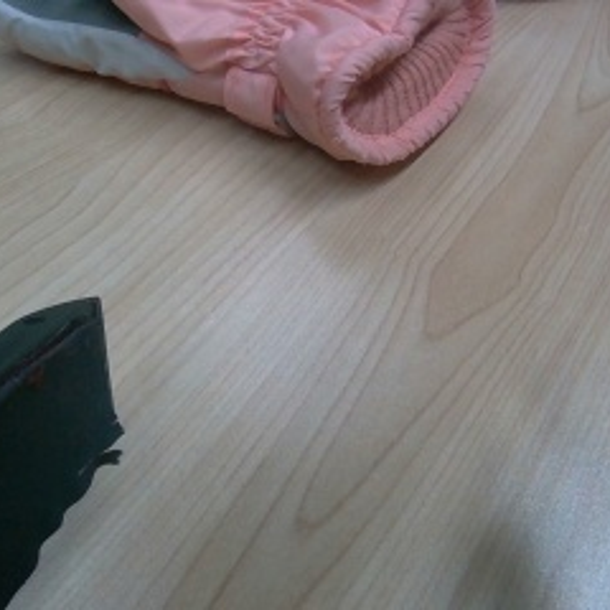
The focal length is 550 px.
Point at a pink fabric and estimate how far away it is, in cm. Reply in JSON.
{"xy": [349, 72], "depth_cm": 15.7}
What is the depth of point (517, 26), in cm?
25.7
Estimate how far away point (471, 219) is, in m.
0.174
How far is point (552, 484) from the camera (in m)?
0.121
